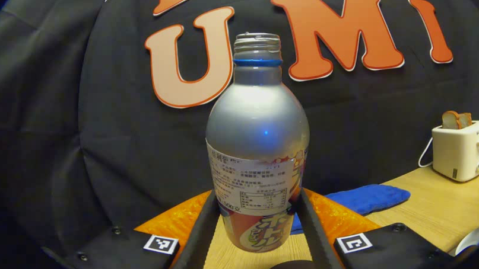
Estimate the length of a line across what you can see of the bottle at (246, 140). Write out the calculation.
True size ≈ 5.3 cm
Edges: (205, 135), (307, 149)
Size in pixels = sqrt((307 - 205)^2 + (149 - 135)^2) = 103 px
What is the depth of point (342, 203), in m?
0.30
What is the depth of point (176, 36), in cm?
43.8
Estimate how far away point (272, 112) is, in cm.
8.5
